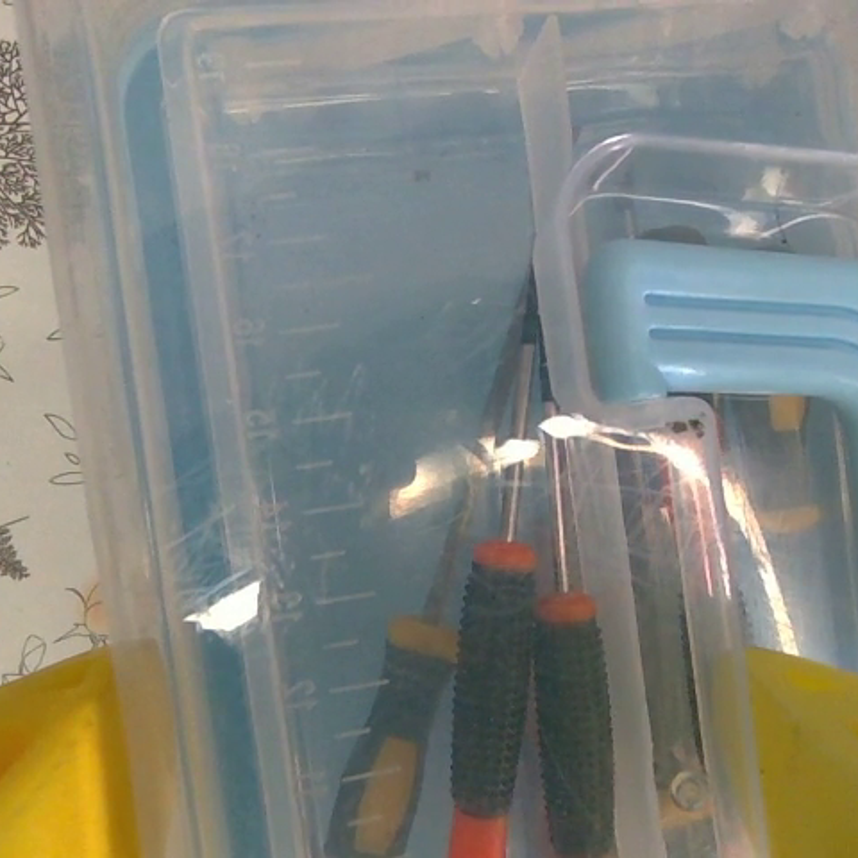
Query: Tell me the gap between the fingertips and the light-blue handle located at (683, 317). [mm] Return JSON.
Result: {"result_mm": 57}
